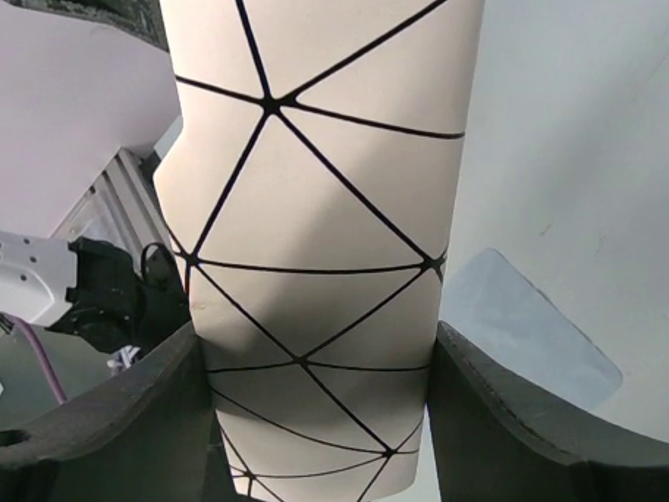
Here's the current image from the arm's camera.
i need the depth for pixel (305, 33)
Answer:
approx. 9.1 centimeters
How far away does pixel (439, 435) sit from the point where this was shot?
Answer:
approx. 12.6 centimeters
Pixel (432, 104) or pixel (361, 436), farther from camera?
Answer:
pixel (361, 436)
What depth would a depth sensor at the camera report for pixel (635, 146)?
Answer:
approx. 40.9 centimeters
